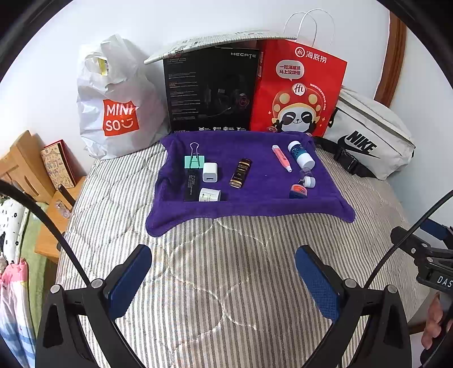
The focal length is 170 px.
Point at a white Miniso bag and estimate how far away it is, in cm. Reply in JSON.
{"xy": [113, 107], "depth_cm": 27.3}
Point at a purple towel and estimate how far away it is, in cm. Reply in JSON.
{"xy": [255, 204], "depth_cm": 26.9}
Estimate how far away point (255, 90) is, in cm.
35.1
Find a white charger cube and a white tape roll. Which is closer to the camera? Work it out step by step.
White charger cube: at (210, 171), depth: about 31.8 cm
White tape roll: at (209, 195), depth: about 28.2 cm
Depths: 28.2 < 31.8
Closer: white tape roll
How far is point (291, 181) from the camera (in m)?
0.346
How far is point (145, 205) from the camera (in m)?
0.304
